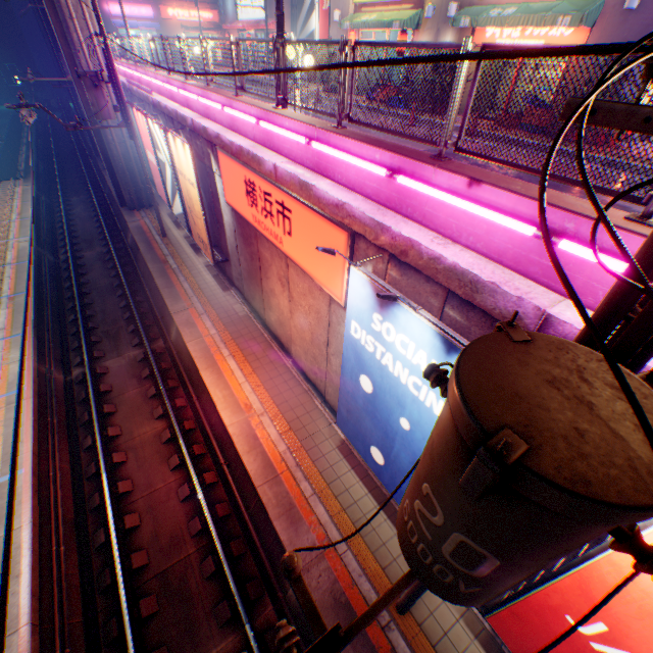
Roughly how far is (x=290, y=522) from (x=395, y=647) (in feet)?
9.50

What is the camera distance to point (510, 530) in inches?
52.6

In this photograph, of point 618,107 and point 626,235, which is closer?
point 618,107

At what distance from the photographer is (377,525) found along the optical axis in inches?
292

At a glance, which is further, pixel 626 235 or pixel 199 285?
pixel 199 285

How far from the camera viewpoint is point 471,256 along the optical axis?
410cm

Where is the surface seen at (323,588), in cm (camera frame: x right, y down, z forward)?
(-5, 525, 655)

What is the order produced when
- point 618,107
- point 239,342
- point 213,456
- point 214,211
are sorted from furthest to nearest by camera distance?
point 214,211, point 239,342, point 213,456, point 618,107

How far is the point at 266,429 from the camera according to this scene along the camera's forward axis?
9.20m

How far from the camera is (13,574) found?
654 centimetres

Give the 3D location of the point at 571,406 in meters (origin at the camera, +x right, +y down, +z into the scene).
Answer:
(0.97, 0.32, 1.29)

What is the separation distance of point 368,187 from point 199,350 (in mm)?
8483

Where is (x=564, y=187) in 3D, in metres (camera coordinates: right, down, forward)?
(5.81, -3.39, 7.96)

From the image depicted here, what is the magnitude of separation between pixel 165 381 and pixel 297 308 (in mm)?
6253

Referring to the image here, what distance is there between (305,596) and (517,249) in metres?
3.97

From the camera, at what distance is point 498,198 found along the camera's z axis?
12.5 feet

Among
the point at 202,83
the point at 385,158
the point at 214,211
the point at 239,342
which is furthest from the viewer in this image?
the point at 202,83

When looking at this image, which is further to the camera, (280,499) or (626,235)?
(280,499)

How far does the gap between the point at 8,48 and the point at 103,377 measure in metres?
72.8

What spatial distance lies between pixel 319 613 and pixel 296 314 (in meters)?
7.67

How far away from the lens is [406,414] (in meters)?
5.17

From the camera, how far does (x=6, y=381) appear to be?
33.4 ft

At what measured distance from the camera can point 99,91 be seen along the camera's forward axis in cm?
1305
